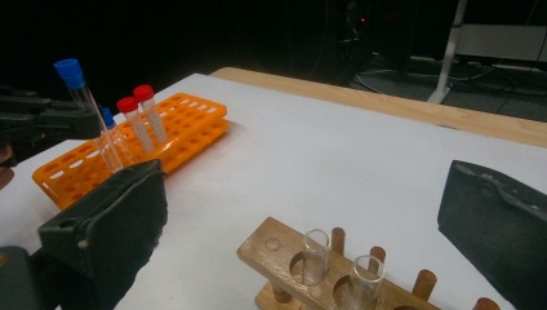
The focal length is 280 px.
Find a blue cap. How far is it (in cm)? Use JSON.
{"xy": [69, 70], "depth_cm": 21.8}
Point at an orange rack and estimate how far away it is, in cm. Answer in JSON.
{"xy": [76, 171], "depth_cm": 34.7}
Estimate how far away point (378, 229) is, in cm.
27.9
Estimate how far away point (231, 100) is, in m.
0.55
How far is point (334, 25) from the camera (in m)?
1.52
